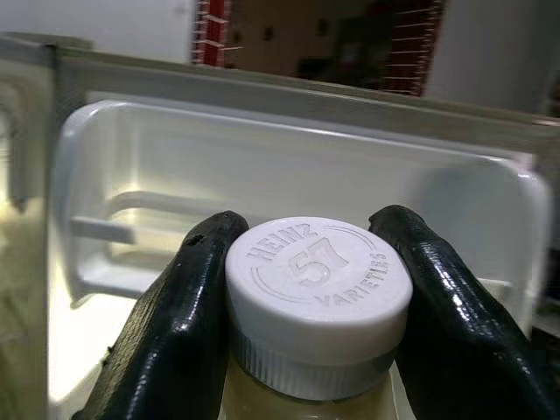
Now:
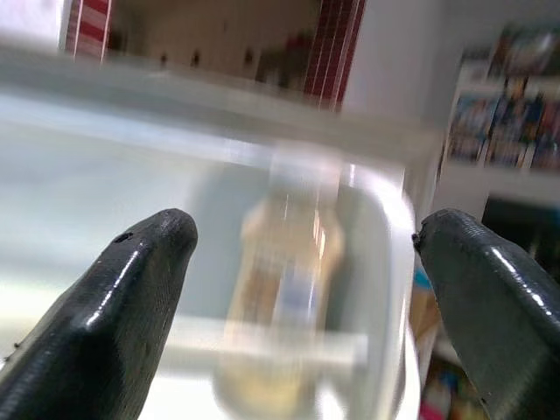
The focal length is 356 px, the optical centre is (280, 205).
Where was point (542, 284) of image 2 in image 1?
on the gripper
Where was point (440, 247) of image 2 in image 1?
on the gripper
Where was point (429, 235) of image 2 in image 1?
on the gripper
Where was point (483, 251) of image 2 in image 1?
on the gripper
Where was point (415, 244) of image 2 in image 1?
on the gripper
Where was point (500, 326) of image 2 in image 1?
on the gripper
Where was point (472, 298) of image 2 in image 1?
on the gripper
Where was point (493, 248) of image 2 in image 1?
on the gripper
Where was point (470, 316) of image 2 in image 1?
on the gripper
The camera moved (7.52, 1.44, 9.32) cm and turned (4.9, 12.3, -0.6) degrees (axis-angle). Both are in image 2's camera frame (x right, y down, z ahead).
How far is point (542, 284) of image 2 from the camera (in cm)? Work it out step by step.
Same point in image 1: it moves with the camera, so can't triangulate
Estimated depth ≈ 6.4 cm
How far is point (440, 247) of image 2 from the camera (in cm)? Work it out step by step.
Same point in image 1: it moves with the camera, so can't triangulate
Estimated depth ≈ 8.9 cm
